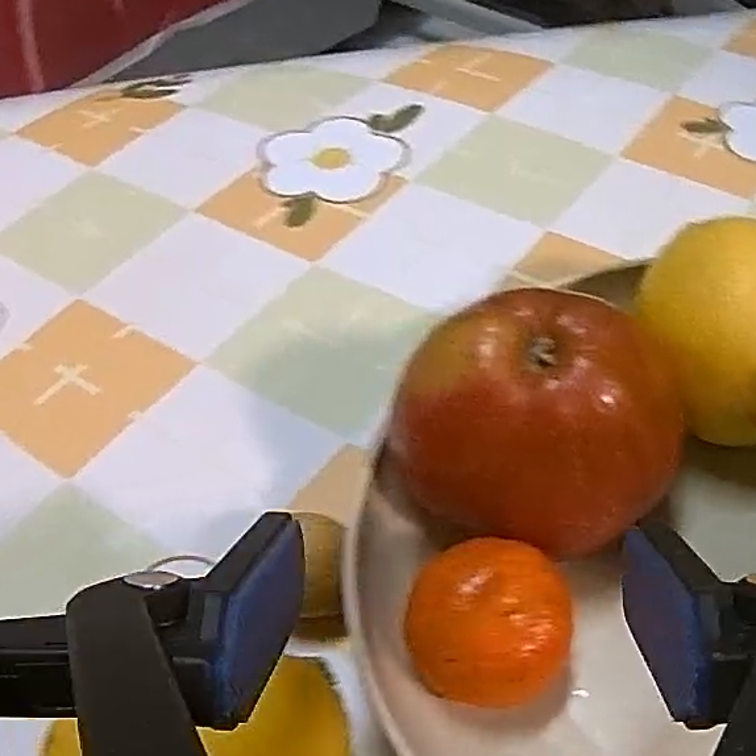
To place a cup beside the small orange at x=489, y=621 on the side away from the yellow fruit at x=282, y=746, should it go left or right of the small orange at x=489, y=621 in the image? right
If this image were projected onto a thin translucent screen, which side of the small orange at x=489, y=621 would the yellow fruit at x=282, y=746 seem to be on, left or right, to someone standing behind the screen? right
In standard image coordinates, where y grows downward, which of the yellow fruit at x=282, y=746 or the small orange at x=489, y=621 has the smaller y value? the small orange
